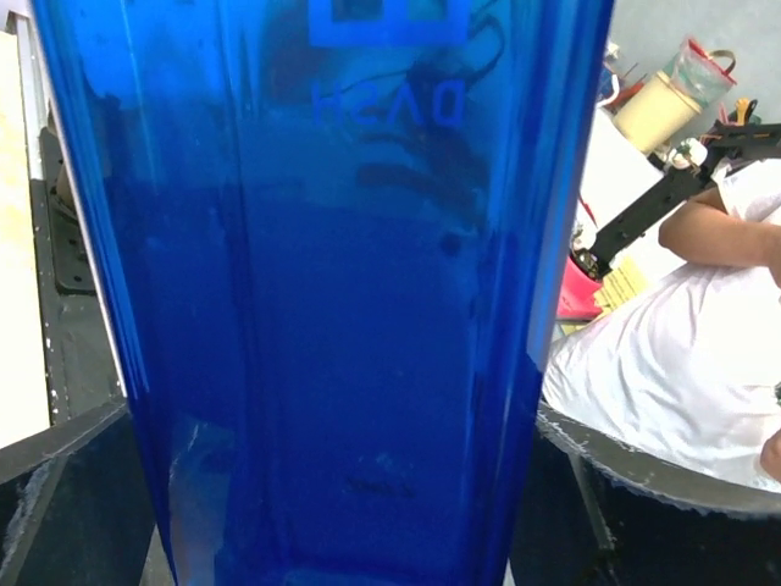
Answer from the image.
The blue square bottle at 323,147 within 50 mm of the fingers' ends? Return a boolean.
False
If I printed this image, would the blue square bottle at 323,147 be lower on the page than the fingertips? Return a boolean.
False
